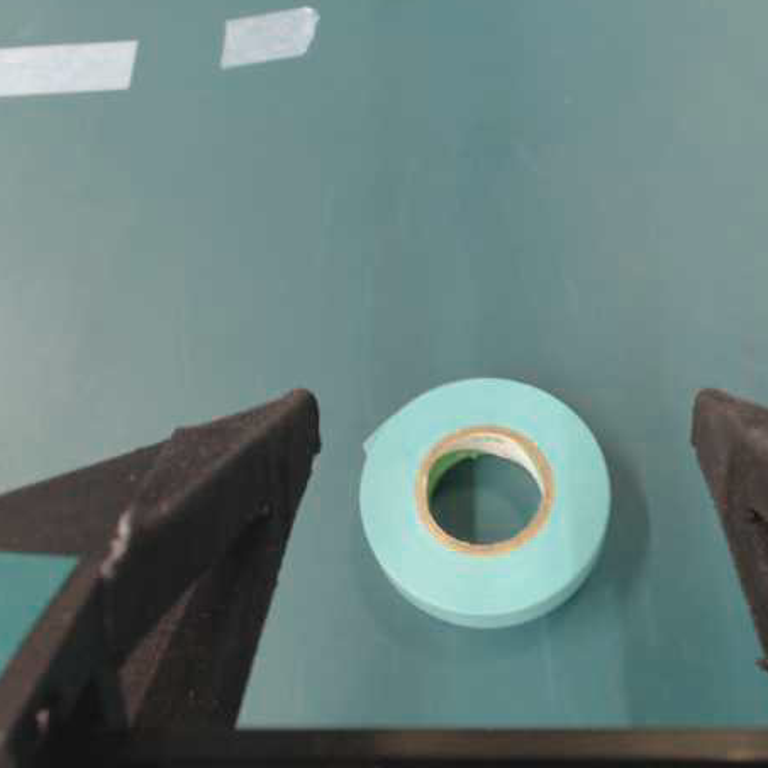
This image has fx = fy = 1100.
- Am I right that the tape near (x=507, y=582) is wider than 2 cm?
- Yes.
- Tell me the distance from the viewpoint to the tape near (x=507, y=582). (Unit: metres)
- Depth: 0.225 m.
